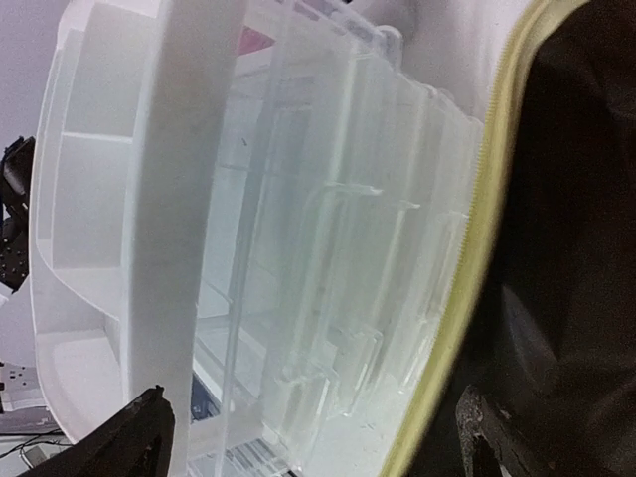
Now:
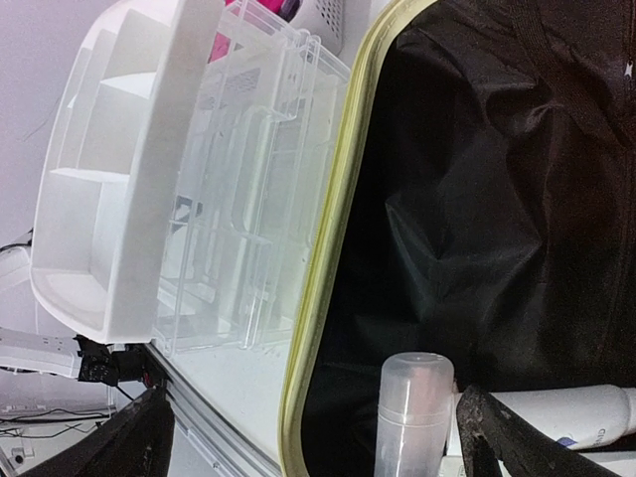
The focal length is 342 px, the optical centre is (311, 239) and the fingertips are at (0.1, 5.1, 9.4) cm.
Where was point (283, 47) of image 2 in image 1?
[352, 51]
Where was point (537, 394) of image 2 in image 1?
out of view
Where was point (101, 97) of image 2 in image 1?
[67, 156]
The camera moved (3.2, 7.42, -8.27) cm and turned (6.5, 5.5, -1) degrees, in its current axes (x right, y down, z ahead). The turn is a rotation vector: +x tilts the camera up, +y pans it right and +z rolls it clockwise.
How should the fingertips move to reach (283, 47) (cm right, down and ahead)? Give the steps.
Same point in image 1: (352, 51)
Lens distortion: too large to triangulate
Estimated depth: about 22.6 cm
Right of the camera: about -2.0 cm
Down from the camera: about -14.3 cm
From the fingertips = (right, down, depth) - fingertips = (-2.0, -14.3, 22.6) - (0.1, 5.1, 9.4) = (-2.1, -19.4, 13.2) cm
Would the fingertips close on that exact spot? no
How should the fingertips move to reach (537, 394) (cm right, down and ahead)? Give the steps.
Same point in image 1: out of view, so can't triangulate
Estimated depth: about 17.4 cm
Right of the camera: about 14.8 cm
Down from the camera: about 10.1 cm
From the fingertips = (right, down, depth) - fingertips = (14.8, 10.1, 17.4) - (0.1, 5.1, 9.4) = (14.7, 5.0, 8.0) cm
Would the fingertips close on that exact spot? no
